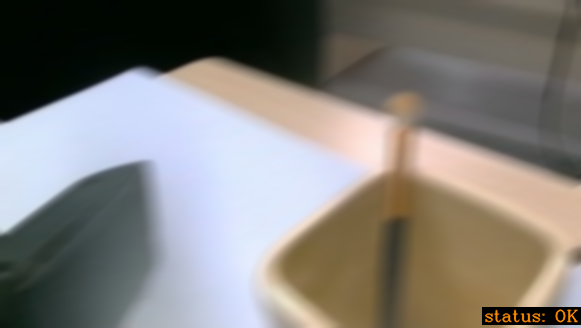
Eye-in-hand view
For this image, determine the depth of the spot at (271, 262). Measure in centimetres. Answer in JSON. {"value_cm": 15.8}
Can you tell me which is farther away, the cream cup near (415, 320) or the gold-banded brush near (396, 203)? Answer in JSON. {"value": "cream cup"}
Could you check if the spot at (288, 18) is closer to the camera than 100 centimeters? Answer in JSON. {"value": false}
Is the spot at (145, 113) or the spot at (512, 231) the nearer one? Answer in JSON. {"value": "spot at (512, 231)"}
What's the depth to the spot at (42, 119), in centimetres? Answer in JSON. {"value_cm": 52.3}
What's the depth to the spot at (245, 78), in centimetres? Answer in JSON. {"value_cm": 59.2}
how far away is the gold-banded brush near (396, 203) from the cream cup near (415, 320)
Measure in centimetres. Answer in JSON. {"value_cm": 8.1}
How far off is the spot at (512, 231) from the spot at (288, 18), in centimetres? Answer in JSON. {"value_cm": 130.2}
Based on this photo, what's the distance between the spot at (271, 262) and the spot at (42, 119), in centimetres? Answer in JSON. {"value_cm": 45.3}
